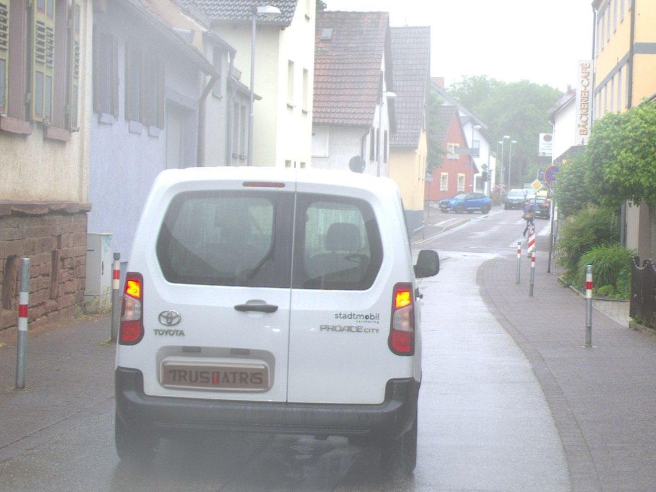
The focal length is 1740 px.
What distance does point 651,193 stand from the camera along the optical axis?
3354 centimetres

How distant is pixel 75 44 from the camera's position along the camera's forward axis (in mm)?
20533

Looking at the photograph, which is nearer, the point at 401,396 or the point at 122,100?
the point at 401,396

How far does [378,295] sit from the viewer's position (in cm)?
961

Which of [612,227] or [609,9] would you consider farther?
[609,9]

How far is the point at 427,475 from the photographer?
9.60m

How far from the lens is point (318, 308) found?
9.57 metres

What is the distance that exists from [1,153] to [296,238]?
25.4ft

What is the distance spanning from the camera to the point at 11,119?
1674 cm

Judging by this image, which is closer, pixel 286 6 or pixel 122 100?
pixel 122 100

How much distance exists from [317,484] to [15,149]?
8536mm

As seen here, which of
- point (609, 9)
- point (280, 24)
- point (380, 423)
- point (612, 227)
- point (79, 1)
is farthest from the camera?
point (609, 9)

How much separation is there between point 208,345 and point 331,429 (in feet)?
2.70

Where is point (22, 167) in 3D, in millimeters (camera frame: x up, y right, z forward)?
(781, -3067, 17599)

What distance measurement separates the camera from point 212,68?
120 ft

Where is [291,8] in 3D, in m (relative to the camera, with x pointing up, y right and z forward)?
(6.36, -0.97, 47.11)

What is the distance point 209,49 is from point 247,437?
77.8ft

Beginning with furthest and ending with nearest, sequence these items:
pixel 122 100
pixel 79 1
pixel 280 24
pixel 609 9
pixel 609 9, pixel 280 24, pixel 122 100, pixel 79 1

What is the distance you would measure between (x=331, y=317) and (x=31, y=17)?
9.63 m

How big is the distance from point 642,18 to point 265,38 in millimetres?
11299

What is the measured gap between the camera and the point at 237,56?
3969cm

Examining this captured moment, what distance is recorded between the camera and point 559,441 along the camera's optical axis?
39.7ft

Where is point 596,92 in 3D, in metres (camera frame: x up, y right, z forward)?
(5.77, 10.19, 65.89)
